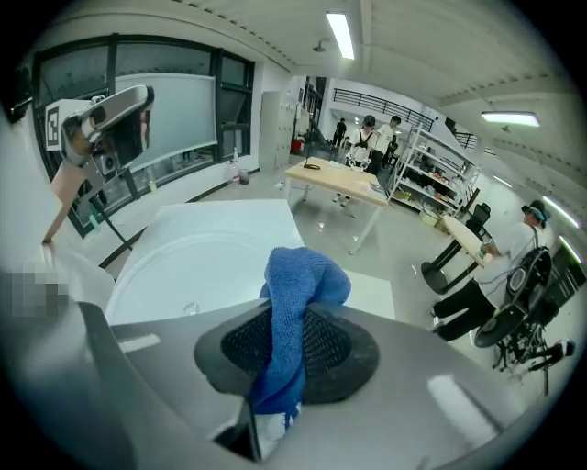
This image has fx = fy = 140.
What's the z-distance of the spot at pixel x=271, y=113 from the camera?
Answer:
I'd estimate 222.6 cm.
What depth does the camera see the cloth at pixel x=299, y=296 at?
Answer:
It's 8.5 cm away.
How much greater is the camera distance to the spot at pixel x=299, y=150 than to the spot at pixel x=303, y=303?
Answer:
369.1 cm farther.
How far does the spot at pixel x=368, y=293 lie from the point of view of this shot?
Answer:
Looks like 42.1 cm.
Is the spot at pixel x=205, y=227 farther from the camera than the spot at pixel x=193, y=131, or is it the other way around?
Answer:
The farther one is the spot at pixel x=193, y=131.
